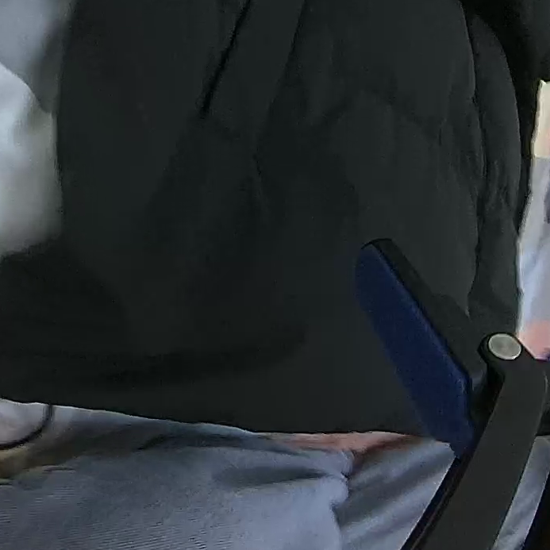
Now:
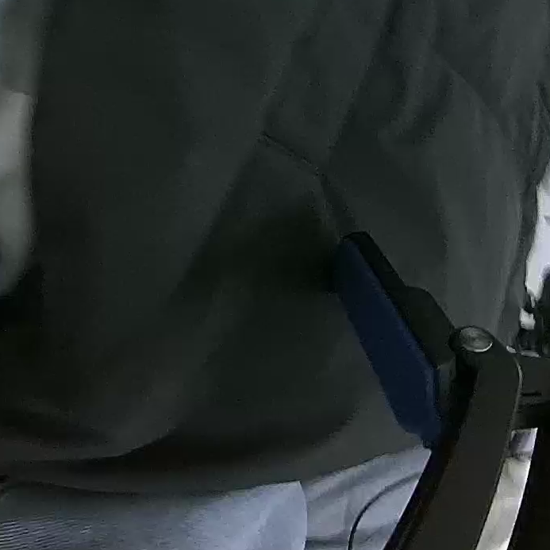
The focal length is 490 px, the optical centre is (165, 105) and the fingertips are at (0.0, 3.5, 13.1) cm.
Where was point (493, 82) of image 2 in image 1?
[402, 92]
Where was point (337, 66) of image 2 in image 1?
[256, 86]
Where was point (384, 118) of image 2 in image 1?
[295, 116]
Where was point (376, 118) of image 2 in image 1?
[289, 117]
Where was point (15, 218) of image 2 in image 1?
[47, 198]
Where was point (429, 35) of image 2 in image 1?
[328, 60]
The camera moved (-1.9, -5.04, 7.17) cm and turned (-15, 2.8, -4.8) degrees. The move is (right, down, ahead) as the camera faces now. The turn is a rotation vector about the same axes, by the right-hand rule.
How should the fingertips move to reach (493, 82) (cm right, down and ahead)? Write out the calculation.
Same point in image 1: (402, 92)
Lens distortion: too large to triangulate
Depth ~ 18.5 cm
Right of the camera ~ 14.8 cm
Down from the camera ~ -1.0 cm
Offset = (right, down, depth) - fingertips = (14.8, -1.0, 18.5) - (0.0, 3.5, 13.1) = (14.8, -4.5, 5.4) cm
Is that point where the fingertips would close? no
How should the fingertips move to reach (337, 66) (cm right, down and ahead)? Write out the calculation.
Same point in image 1: (256, 86)
Lens distortion: small
With the camera's turn undone = (256, 86) rotated by (15, -2.8, 4.8) degrees = (242, -39)
Disparity in y = -39 - 66 = -105 px
Pixels from centre = -39 - 105 = -144 px
Depth = (focal length * move down - pixels from centre * move ahead) / disparity = (490 * (-5.04) - (-144) * 7.17) / (-105) = (-2469.6 - (-1032.48)) / (-105) = -1437.12 / (-105) = 13.7 cm
Right of the camera ~ 5.1 cm
Down from the camera ~ -1.2 cm
Offset = (right, down, depth) - fingertips = (5.1, -1.2, 13.7) - (0.0, 3.5, 13.1) = (5.1, -4.7, 0.6) cm
Is that point where the fingertips would close? no
